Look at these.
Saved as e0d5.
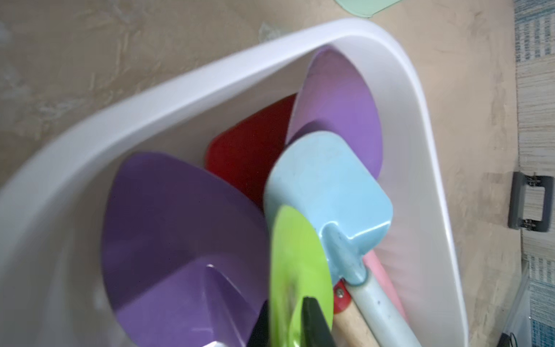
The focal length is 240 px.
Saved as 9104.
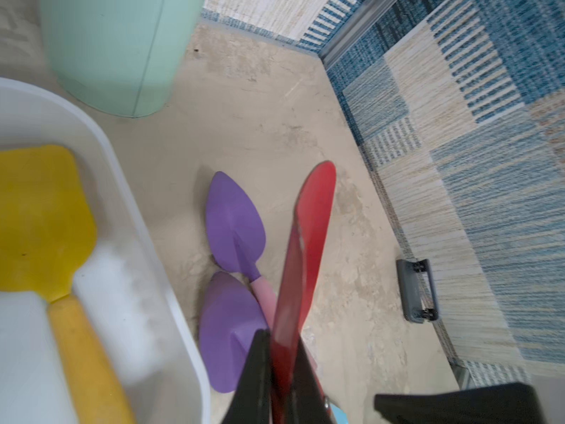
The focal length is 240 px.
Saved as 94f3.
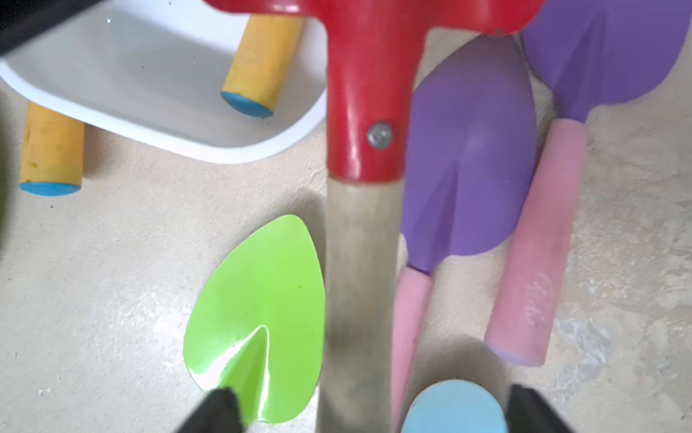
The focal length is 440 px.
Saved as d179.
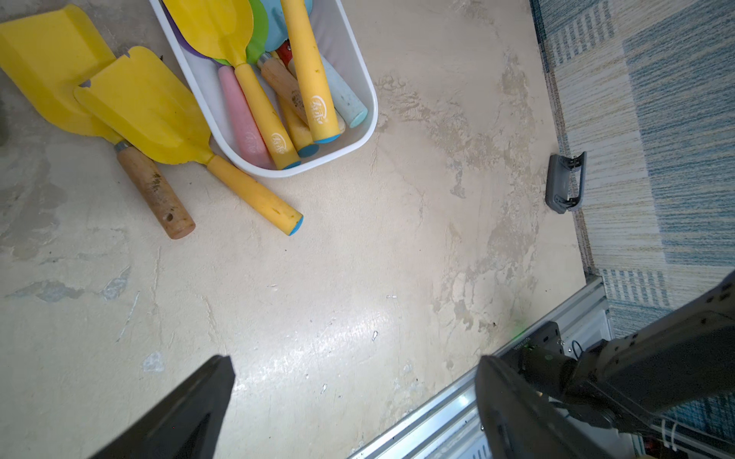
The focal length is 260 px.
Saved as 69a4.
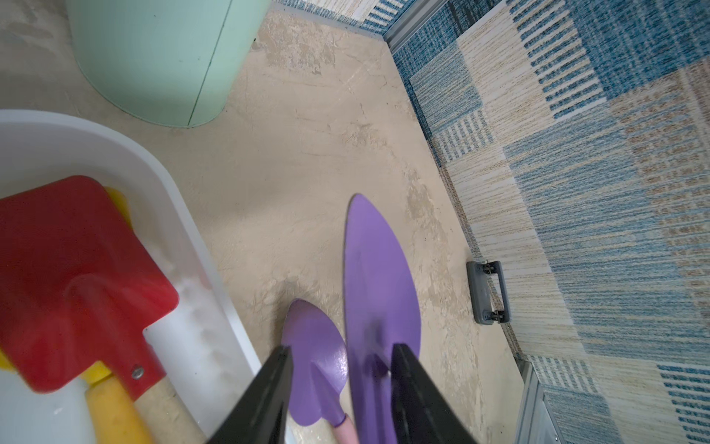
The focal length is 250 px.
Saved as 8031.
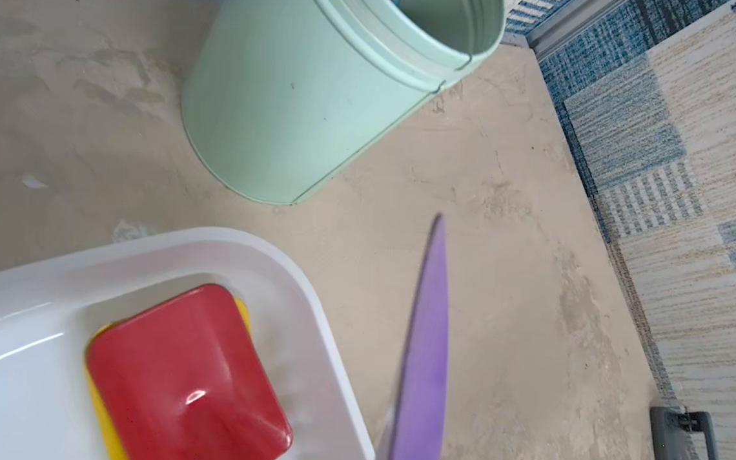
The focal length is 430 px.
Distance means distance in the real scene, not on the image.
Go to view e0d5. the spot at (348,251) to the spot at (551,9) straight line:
61 centimetres
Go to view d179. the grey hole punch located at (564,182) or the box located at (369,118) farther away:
The grey hole punch
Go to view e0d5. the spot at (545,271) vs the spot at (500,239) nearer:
The spot at (500,239)
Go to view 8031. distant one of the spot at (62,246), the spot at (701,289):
The spot at (701,289)
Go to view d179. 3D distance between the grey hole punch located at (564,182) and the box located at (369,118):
47 centimetres
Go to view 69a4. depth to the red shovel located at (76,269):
13 centimetres
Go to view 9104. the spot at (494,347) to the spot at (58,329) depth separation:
33 centimetres
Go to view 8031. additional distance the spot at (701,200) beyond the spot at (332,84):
34 centimetres
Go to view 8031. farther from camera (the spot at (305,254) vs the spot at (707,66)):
The spot at (707,66)
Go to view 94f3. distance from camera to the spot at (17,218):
26 centimetres
